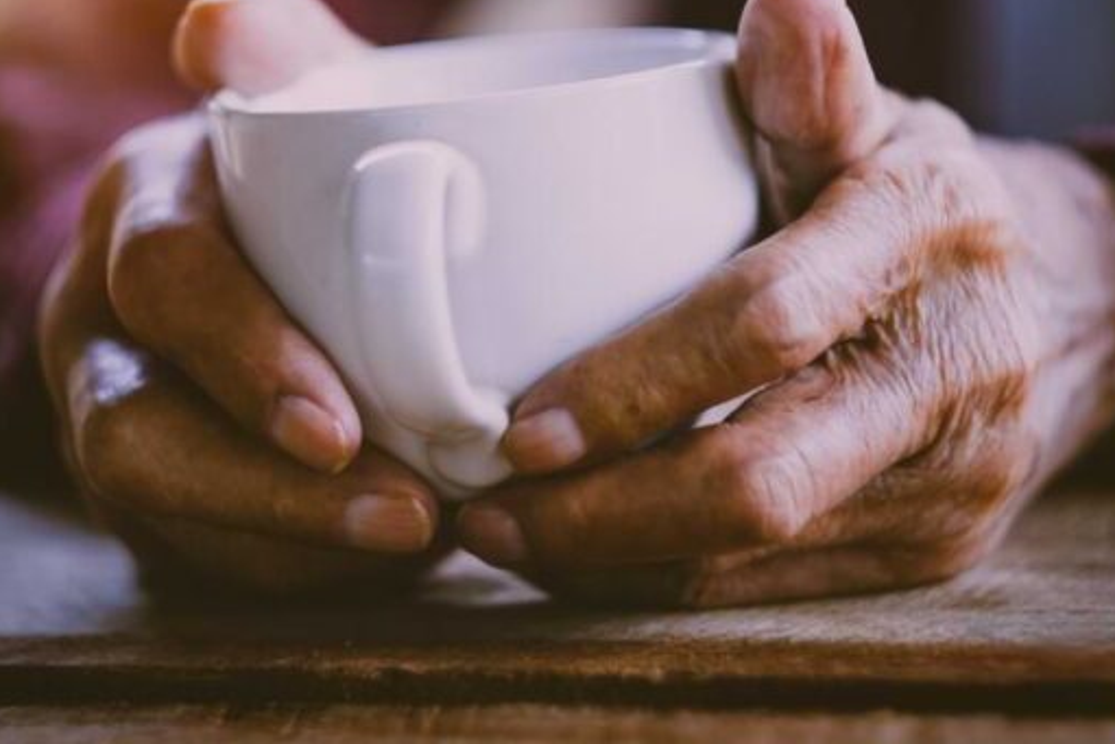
Operator: If you stretched a string from the spot at x=358, y=206 straight to the white mug near x=485, y=217, how long would it be?
Options: 4.8 cm | 2.3 cm
Robot: 2.3 cm
Operator: In the actual world, the spot at x=382, y=271 is how far from the spot at x=710, y=382?
Options: 25.1 cm | 12.8 cm | 6.5 cm
Robot: 6.5 cm
Operator: How far off is the white mug from whoever took this picture?
Options: 42.1 cm | 343.3 cm | 84.7 cm | 170.5 cm
Robot: 42.1 cm
Operator: Compute the depth of the spot at x=618, y=208 in camera coordinates.
Options: 42.9 cm | 101.8 cm | 66.1 cm | 156.9 cm
Robot: 42.9 cm
Operator: Give me the range from the camera to the spot at x=382, y=271.
Options: 82.2 cm | 20.6 cm | 41.2 cm
Robot: 41.2 cm
Operator: Give me the range from the camera to the spot at x=358, y=206.
Options: 88.9 cm | 41.5 cm | 19.3 cm | 190.7 cm
Robot: 41.5 cm
Operator: distance camera the spot at x=710, y=382
Options: 43.2 cm | 25.1 cm
Robot: 43.2 cm
